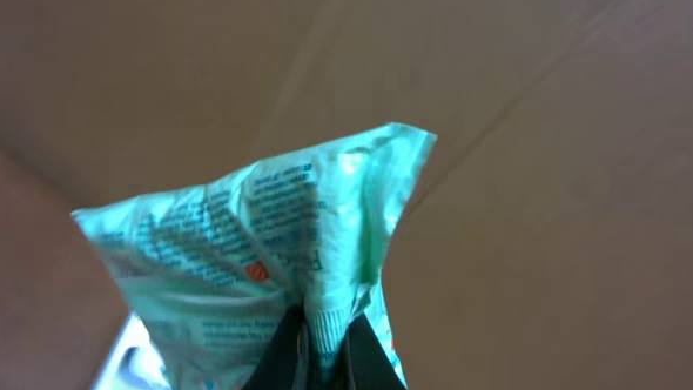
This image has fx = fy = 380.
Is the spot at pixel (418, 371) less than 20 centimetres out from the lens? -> no
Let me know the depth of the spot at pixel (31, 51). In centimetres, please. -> around 34 centimetres
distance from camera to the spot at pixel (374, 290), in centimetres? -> around 9 centimetres
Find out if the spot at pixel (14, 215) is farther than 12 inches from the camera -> yes
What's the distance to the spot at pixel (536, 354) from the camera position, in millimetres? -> around 337 millimetres
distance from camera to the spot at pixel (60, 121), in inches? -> around 14 inches
